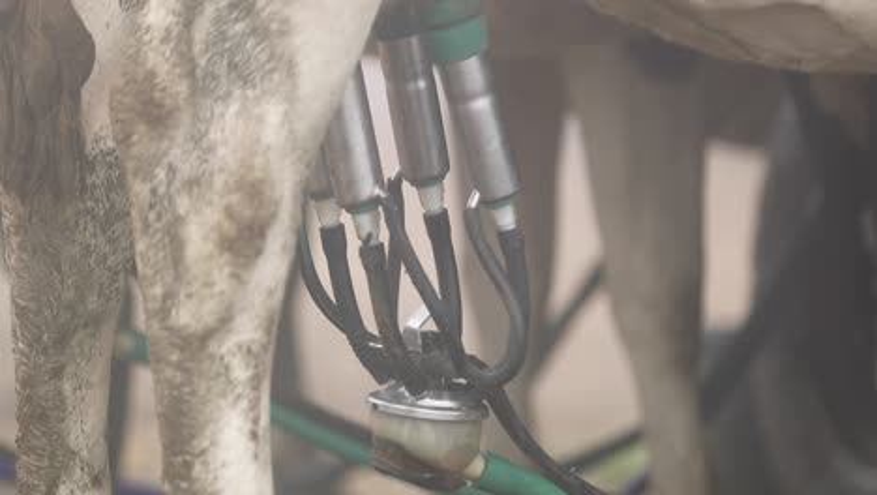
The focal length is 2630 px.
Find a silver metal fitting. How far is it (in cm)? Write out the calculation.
Position in the image: (415, 111)
Edge pixels: (401, 38), (430, 184)
Size in the image = sqrt((430 - 401)^2 + (184 - 38)^2) = 149 px
Real size: about 14.0 cm
Distance = focal length * real size / size in the image = 2630 * 14.0 / 149 = 247.1 cm
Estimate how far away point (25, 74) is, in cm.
254.7
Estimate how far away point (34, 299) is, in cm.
254.4
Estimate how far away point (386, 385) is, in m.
2.544
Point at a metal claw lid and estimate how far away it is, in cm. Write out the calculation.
Position in the image: (430, 404)
Edge pixels: (368, 400), (486, 409)
Size in the image = sqrt((486 - 368)^2 + (409 - 400)^2) = 118 px
Real size: about 11.3 cm
Distance = focal length * real size / size in the image = 2630 * 11.3 / 118 = 251.9 cm
